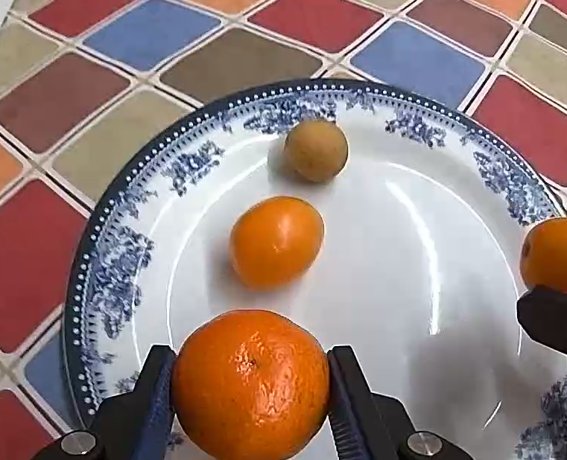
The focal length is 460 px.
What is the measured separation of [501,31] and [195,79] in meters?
0.224

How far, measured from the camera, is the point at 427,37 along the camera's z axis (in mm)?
273

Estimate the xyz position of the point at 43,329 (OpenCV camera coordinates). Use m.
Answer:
(-0.096, 0.040, 0.163)

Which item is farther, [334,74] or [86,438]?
[334,74]

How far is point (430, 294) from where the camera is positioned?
0.578 feet

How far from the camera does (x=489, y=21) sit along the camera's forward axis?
0.295 m

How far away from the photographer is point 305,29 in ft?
0.881

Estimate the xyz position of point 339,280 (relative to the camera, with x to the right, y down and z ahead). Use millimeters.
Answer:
(22, 20, 178)

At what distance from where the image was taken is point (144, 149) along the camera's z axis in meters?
0.193

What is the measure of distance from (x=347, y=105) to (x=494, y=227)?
0.296 feet

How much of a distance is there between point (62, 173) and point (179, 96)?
7.4 centimetres

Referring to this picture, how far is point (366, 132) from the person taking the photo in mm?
212

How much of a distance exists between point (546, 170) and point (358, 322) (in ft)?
0.468

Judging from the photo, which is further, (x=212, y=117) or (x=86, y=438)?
(x=212, y=117)

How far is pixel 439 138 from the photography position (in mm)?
210

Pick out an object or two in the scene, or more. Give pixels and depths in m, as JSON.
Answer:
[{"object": "blue-and-white plate", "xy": [122, 258], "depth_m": 0.170}, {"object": "large orange", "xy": [250, 388], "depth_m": 0.095}, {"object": "brownish round fruit", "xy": [316, 150], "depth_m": 0.187}]

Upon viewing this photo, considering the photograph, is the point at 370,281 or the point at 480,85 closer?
the point at 370,281

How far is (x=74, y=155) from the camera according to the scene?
210 millimetres
